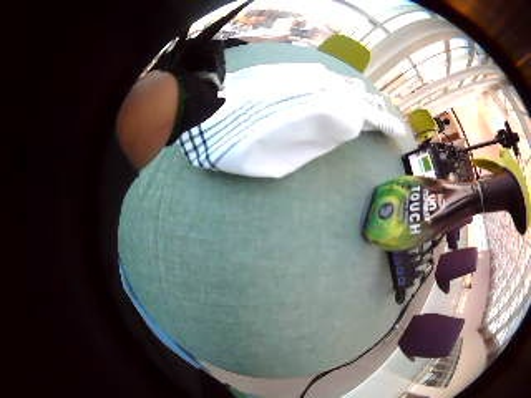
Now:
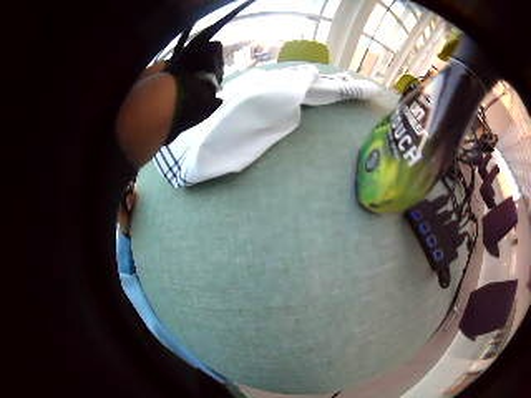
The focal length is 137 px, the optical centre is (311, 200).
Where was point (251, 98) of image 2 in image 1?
[321, 114]
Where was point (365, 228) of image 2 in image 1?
[361, 251]
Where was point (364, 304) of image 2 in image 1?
[345, 305]
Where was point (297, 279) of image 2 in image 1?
[308, 282]
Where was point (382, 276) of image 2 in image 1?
[361, 287]
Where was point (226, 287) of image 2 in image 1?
[245, 285]
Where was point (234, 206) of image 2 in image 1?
[266, 211]
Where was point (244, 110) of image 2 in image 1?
[310, 122]
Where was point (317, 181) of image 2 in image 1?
[339, 207]
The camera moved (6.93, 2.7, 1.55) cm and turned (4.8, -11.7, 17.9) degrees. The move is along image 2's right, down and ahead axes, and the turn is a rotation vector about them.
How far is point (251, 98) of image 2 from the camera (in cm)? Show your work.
In image 1: (321, 114)
Lens distortion: too large to triangulate
Depth ≈ 10.3 cm
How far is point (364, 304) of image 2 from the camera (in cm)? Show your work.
In image 1: (345, 305)
Lens distortion: too large to triangulate
Depth ≈ 11.1 cm
